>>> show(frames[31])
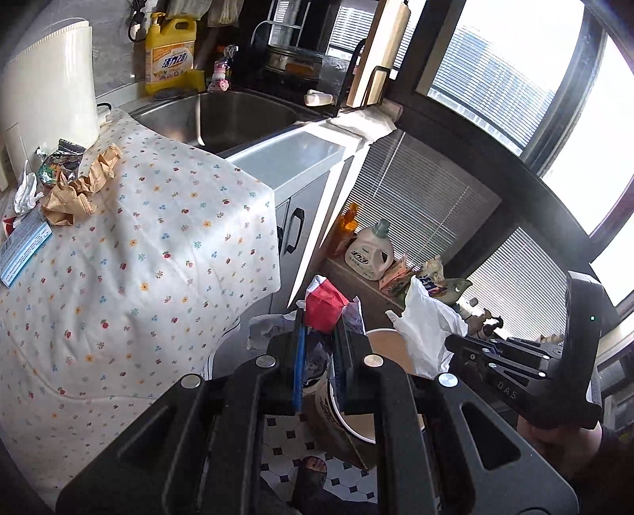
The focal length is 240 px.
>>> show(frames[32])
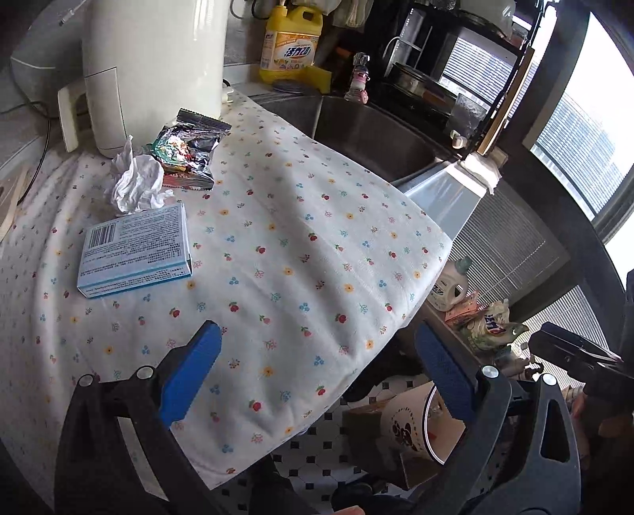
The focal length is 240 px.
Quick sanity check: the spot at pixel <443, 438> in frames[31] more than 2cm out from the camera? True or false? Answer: True
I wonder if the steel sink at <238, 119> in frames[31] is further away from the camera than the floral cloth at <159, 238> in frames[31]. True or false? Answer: True
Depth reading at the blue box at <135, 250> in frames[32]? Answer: About 15.0cm
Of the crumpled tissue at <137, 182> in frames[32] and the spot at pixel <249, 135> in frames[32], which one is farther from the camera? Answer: The spot at pixel <249, 135> in frames[32]
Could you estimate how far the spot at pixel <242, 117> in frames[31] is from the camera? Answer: About 53.7cm
